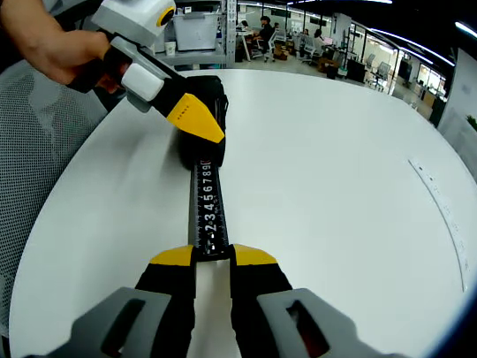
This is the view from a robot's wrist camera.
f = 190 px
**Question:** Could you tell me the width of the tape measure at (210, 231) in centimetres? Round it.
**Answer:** 2

